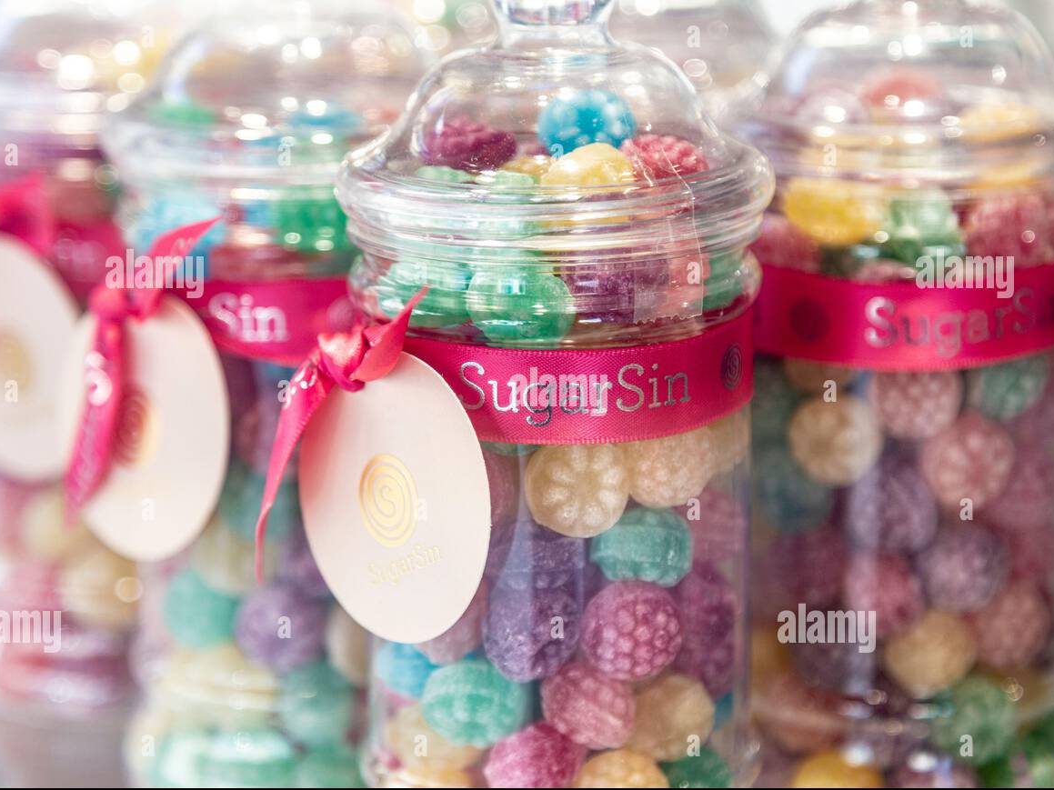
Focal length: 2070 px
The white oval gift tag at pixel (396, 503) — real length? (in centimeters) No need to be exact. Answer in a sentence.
I'd put the white oval gift tag at pixel (396, 503) at 5 cm.
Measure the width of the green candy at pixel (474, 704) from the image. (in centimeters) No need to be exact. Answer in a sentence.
It's about 2 cm across.
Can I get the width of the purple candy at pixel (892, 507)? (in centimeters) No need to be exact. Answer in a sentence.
My estimate is 2 cm.
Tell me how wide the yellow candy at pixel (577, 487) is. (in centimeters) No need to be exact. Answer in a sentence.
I'd estimate 2 cm.
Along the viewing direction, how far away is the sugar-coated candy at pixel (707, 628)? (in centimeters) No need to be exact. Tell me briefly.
38 cm, roughly.
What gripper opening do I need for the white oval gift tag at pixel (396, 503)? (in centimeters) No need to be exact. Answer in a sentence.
I'd put it at 3 cm.
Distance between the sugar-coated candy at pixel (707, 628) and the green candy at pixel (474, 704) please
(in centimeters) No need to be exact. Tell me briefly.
About 5 cm.
